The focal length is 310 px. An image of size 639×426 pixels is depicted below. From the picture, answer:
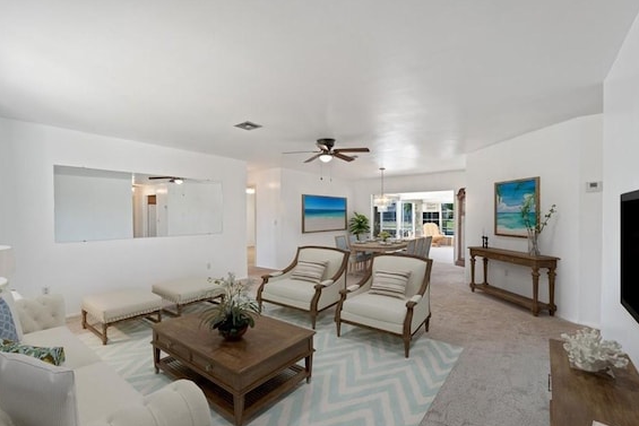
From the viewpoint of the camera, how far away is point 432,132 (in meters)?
4.45

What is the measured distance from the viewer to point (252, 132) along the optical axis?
428 cm

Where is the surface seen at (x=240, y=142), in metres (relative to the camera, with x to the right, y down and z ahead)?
(-1.24, -1.09, 4.87)

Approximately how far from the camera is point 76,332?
3.45 m

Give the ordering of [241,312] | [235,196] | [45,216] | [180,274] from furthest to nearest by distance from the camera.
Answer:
[235,196] → [180,274] → [45,216] → [241,312]

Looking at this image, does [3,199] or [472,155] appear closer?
[3,199]

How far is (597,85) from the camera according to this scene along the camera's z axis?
296cm

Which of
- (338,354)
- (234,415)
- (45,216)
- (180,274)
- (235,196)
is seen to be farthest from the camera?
(235,196)

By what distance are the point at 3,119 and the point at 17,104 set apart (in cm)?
74

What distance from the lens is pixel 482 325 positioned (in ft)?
12.9

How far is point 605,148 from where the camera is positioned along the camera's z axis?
263cm

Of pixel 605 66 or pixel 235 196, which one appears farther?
pixel 235 196

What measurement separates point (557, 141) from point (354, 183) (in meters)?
6.35

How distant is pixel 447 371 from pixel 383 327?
2.17ft

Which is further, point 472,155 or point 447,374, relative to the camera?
point 472,155

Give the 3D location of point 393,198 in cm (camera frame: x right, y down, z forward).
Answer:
(255, -51, 1118)

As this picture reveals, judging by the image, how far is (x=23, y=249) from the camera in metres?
3.66

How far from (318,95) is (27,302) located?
123 inches

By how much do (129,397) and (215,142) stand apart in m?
3.84

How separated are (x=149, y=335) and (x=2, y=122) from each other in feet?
9.91

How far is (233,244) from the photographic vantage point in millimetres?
6158

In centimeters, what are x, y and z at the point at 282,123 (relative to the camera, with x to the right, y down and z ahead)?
(-47, -111, 390)

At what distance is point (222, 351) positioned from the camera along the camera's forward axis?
221cm
